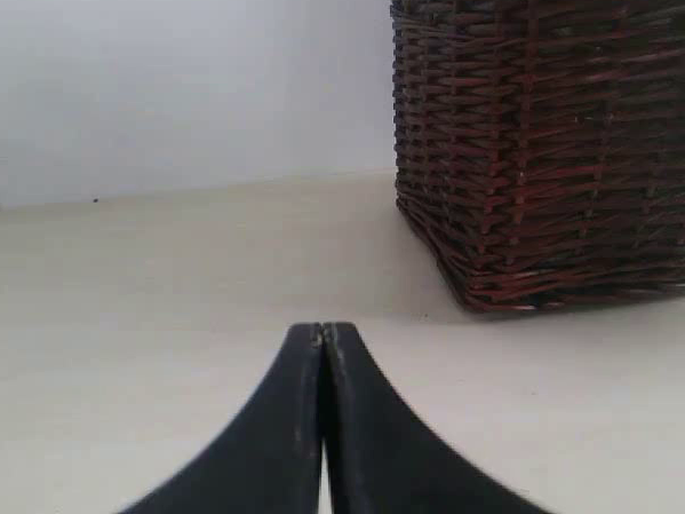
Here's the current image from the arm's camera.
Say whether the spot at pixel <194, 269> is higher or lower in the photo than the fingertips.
Higher
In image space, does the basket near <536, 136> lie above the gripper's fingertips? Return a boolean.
True
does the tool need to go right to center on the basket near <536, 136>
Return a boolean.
True
